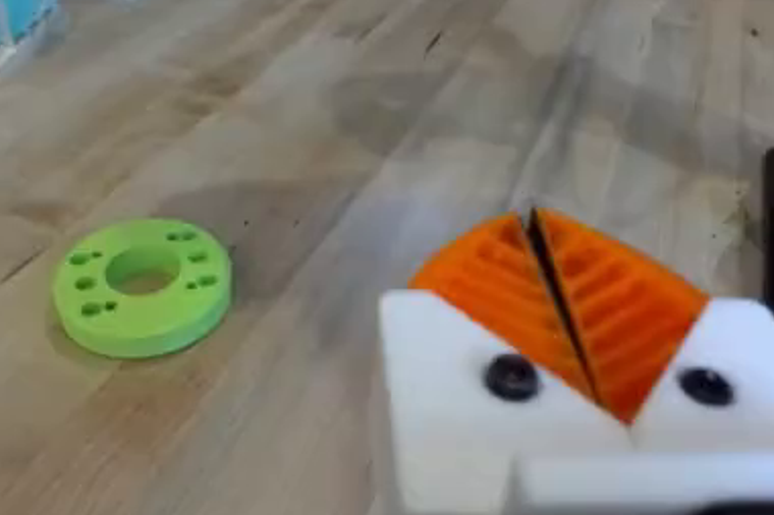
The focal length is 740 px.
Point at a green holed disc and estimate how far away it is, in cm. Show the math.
Pixel: (143, 275)
Edges: (53, 288), (231, 288)
Apparent size = 231 - 53 = 178 px
Actual size: about 8.9 cm
Depth = focal length * actual size / apparent size = 740 * 8.9 / 178 = 37.0 cm
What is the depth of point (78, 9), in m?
0.696
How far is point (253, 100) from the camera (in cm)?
57.9
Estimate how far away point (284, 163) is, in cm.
51.1
